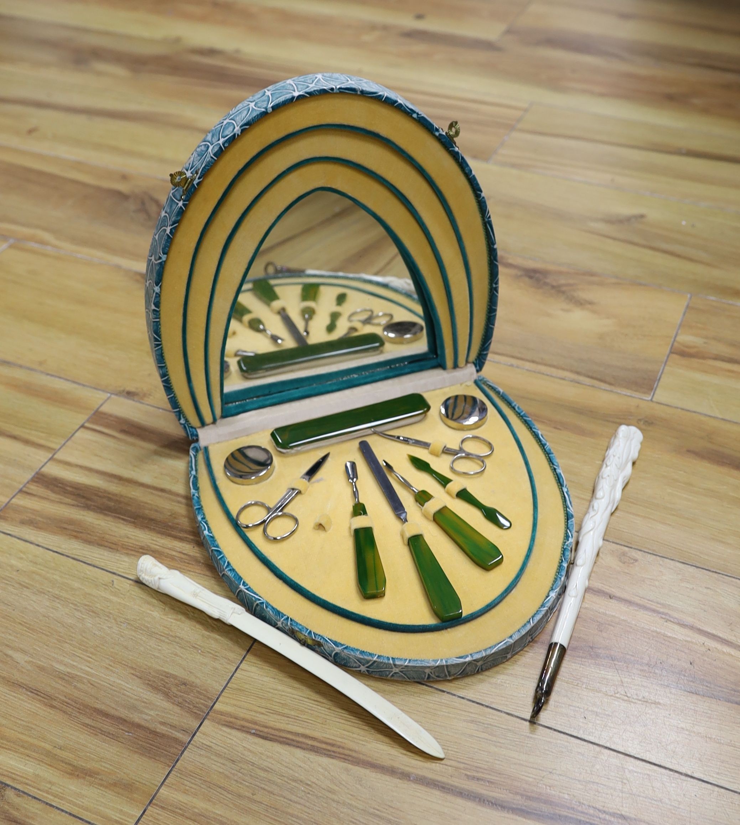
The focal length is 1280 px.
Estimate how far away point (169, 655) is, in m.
0.790
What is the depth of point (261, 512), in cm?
84.4
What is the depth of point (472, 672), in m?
0.775
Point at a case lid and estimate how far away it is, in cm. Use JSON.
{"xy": [282, 176], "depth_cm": 81.9}
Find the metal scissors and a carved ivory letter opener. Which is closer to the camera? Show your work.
Metal scissors: at (450, 450), depth ≈ 88.0 cm
Carved ivory letter opener: at (285, 648), depth ≈ 77.7 cm
Depths: 77.7 < 88.0
Closer: carved ivory letter opener
